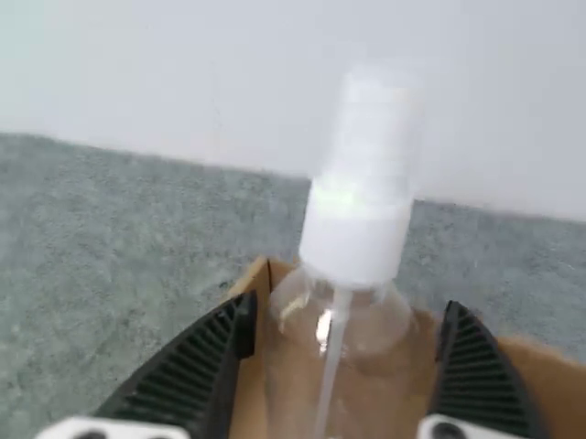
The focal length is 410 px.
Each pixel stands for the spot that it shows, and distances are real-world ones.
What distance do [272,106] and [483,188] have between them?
0.224 meters

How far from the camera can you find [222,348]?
0.104 meters

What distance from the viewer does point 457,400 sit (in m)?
0.084

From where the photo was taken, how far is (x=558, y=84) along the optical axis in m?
0.339

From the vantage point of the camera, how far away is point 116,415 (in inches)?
3.22

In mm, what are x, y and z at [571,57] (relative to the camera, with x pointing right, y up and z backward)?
(213, 129, -324)

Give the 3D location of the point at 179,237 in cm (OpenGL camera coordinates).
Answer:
(-10.9, -1.5, -37.0)

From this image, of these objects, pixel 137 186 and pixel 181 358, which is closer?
pixel 181 358

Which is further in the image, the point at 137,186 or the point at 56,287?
the point at 137,186

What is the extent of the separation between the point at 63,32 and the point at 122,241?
219 mm

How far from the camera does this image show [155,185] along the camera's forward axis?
1.391 feet

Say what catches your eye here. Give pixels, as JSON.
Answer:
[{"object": "clear bottle", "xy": [343, 330]}]

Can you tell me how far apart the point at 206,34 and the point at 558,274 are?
1.248 ft

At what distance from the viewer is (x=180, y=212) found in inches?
15.53

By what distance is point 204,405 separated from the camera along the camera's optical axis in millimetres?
87

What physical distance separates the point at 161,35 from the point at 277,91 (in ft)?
0.388

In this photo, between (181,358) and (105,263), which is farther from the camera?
(105,263)

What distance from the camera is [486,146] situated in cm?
38.4
